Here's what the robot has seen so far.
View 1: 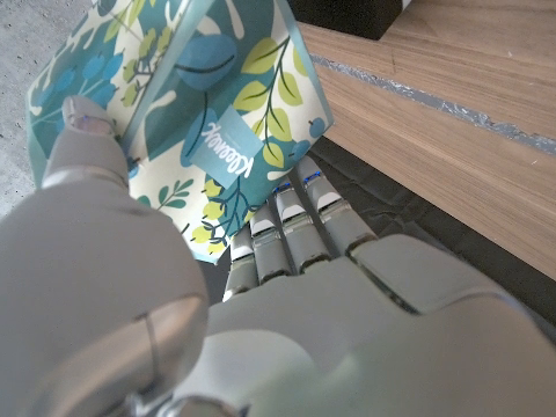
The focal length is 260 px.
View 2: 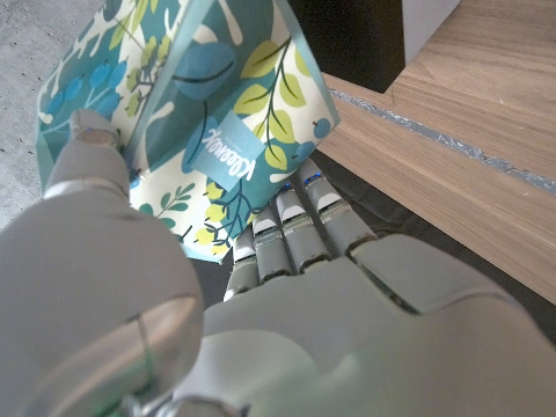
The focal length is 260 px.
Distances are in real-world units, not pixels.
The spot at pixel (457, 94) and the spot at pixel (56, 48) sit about 1.08m from each other.
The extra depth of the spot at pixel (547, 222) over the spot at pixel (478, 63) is 0.08m.
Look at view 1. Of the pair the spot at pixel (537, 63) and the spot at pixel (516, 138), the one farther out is the spot at pixel (516, 138).
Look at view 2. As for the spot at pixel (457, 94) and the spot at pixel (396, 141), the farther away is the spot at pixel (396, 141).
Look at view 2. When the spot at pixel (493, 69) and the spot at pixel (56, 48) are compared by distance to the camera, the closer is the spot at pixel (493, 69).
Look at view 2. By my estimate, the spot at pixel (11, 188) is 0.95m from the camera.
